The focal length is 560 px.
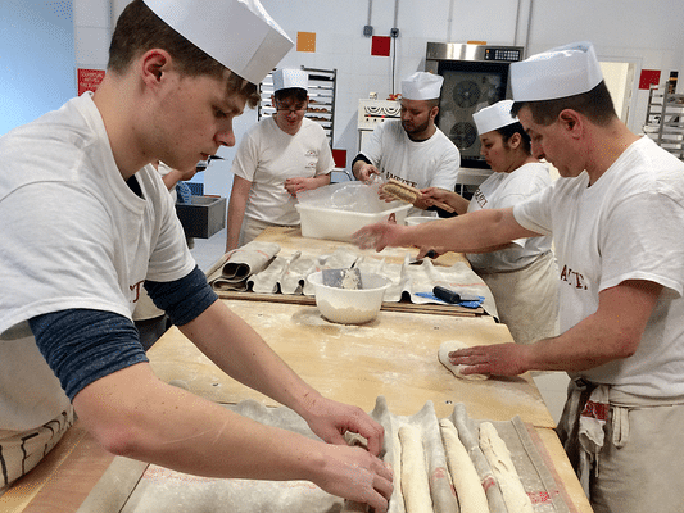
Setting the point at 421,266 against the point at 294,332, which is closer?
the point at 294,332

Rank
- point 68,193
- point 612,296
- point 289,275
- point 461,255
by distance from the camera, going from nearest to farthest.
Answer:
point 68,193, point 612,296, point 289,275, point 461,255

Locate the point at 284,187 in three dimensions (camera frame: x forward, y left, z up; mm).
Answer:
(3143, 321, 383)

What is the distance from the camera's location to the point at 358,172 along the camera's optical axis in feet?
10.7

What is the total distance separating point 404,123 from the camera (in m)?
3.25

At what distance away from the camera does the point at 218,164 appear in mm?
6292

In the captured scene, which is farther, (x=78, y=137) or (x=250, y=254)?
(x=250, y=254)

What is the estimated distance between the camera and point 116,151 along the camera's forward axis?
826mm

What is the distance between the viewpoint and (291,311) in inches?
68.1

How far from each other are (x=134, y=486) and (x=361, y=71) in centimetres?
544

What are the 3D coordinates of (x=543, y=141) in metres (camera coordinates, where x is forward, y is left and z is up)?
(1.39, -0.50, 0.29)

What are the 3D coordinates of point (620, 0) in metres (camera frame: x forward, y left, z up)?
(5.43, -2.73, 2.51)

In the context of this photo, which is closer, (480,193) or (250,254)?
(250,254)

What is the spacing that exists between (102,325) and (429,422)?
654 mm

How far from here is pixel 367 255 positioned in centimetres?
243

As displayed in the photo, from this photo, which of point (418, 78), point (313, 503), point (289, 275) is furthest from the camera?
point (418, 78)

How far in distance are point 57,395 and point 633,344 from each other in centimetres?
111

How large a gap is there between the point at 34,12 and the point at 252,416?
19.2 feet

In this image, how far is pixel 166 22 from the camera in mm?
770

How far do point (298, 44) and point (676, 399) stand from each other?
209 inches

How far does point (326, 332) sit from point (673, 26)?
18.6 feet

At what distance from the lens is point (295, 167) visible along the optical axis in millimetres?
3169

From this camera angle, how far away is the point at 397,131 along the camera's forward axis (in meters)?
3.34
